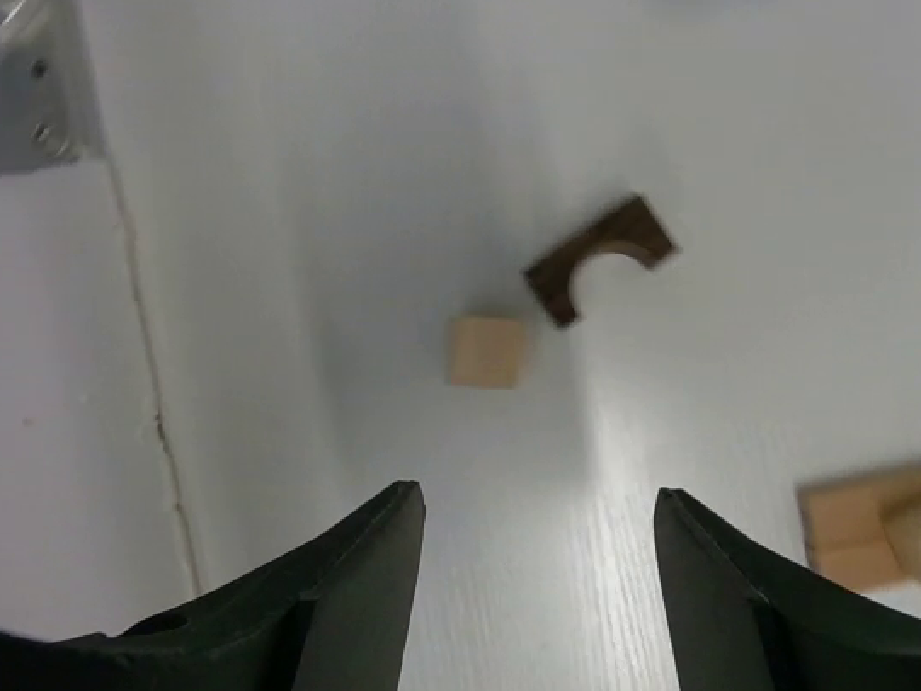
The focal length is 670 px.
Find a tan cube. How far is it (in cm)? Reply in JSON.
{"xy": [486, 353], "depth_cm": 28.3}
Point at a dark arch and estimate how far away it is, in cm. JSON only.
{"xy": [586, 242], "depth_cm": 28.8}
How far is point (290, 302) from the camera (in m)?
0.31
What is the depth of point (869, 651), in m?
0.06
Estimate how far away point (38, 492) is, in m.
0.30
